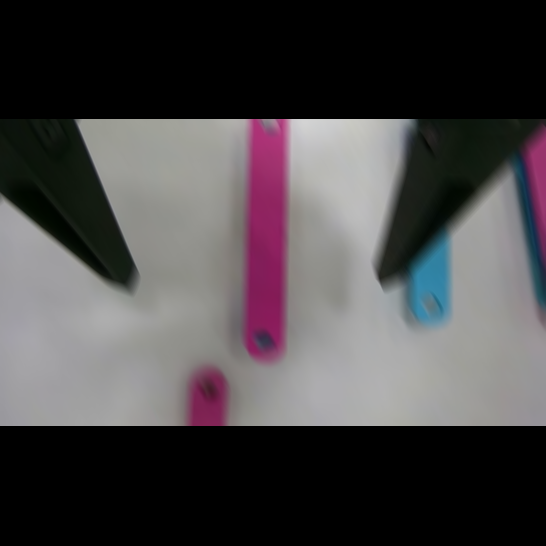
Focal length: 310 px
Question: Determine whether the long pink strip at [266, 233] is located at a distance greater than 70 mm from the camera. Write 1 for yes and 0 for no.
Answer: 1

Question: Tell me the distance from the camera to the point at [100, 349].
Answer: 163 mm

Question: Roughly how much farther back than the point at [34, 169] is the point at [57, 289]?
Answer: 88 mm

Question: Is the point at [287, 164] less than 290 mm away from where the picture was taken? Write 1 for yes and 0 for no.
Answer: 1

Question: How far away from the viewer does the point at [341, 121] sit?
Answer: 171 mm

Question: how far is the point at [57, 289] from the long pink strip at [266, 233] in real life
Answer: 111 mm

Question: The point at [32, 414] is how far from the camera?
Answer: 161 mm

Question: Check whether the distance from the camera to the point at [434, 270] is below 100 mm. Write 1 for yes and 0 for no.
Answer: 0

